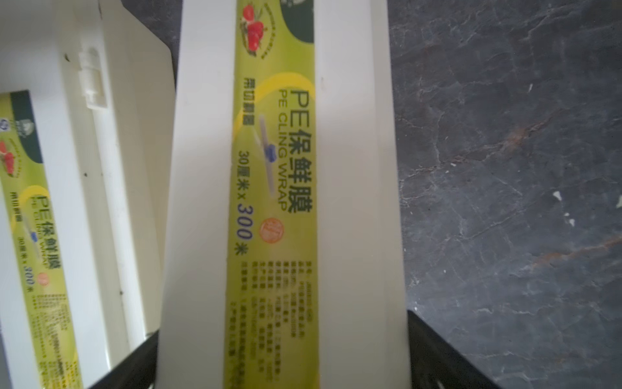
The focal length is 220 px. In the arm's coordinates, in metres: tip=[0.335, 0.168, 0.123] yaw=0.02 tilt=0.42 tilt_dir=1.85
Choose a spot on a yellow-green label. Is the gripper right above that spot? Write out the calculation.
Yellow-green label: pixel (273, 338)
Where the gripper would land: (304, 319)
Offset right in the picture ~ -0.007 m
Offset up in the picture ~ 0.011 m, ignoring height (the point only appears below the landing spot because of the viewpoint)
Picture right, in the arm's axes = (cos(yaw), sin(yaw)) = (cos(0.02), sin(0.02)) = (1.000, 0.020)
Picture up, in the arm's axes = (-sin(yaw), cos(yaw)) = (-0.020, 1.000)
Move = offset right * picture right + offset up * picture up = -0.007 * (1.000, 0.020) + 0.011 * (-0.020, 1.000) = (-0.007, 0.011) m
Goal = tip + move = (0.335, 0.168) + (-0.007, 0.011) = (0.328, 0.179) m
Length of the move = sqrt((-0.007)**2 + 0.011**2) = 0.013 m
Lined up (within 0.02 m)? 0.013 < 0.02, so yes
